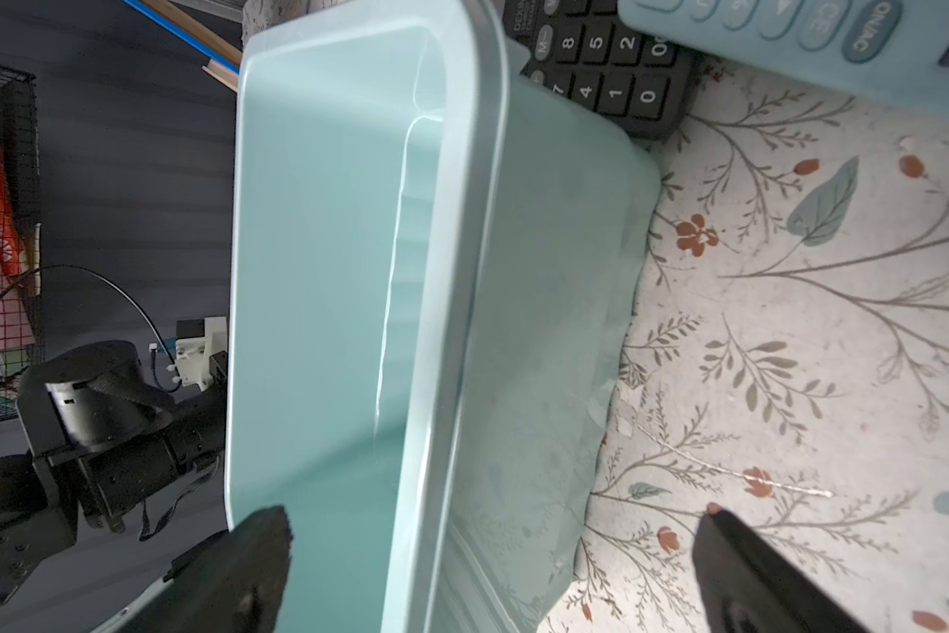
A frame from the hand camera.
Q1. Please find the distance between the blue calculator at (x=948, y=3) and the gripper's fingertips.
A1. around 184 millimetres

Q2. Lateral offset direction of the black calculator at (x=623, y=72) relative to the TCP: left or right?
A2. right

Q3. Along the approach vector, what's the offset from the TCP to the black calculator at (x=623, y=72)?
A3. around 173 millimetres

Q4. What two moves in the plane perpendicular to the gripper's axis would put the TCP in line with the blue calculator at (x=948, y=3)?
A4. 130 millimetres to the right and 97 millimetres up

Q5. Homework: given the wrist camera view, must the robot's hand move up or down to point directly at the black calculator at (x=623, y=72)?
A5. up

